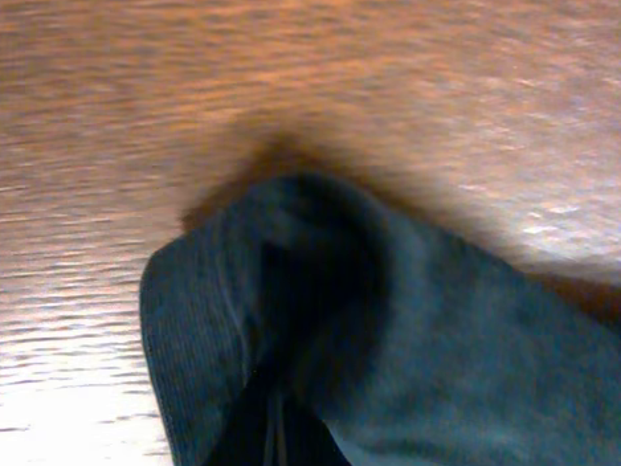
<question>How far apart are the point at (x=156, y=61) and the point at (x=352, y=344) in real space, point to point in meters? Use a full sentence.</question>
<answer>As the crow flies, the point at (x=156, y=61) to the point at (x=352, y=344) is 0.069 m.</answer>
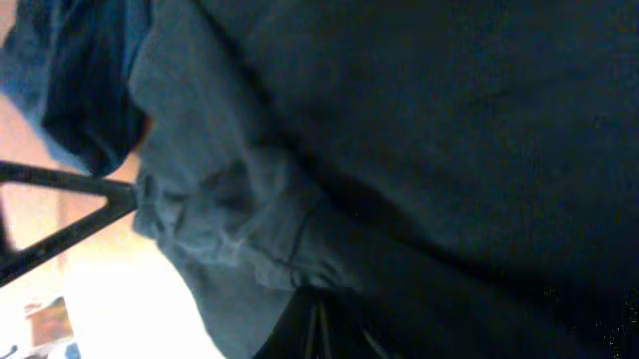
<question>How far apart are the point at (x=320, y=227) and the point at (x=527, y=45) in real space, point to point in meters? Use a full sentence.</question>
<answer>As the crow flies, the point at (x=320, y=227) to the point at (x=527, y=45) is 0.072 m.</answer>
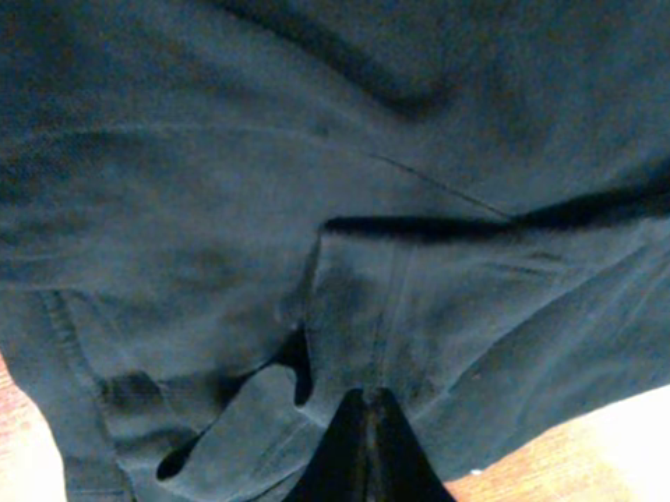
<question>How far apart are the point at (x=560, y=205) and the point at (x=383, y=352) in real space, point to point in meters? Use a full sentence.</question>
<answer>As the crow flies, the point at (x=560, y=205) to the point at (x=383, y=352) is 0.068 m.</answer>
